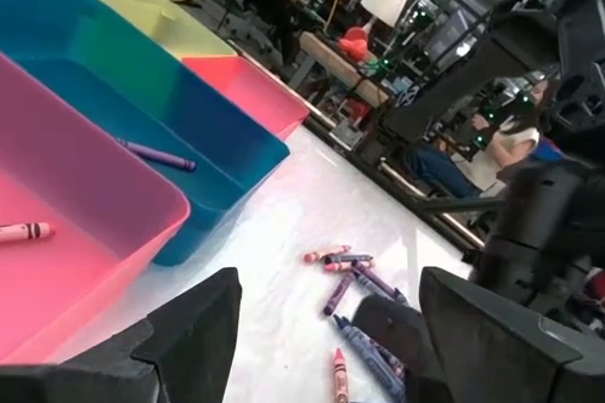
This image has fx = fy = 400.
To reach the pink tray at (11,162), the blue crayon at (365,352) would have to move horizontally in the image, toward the left.
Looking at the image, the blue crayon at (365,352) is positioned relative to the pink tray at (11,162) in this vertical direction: down.
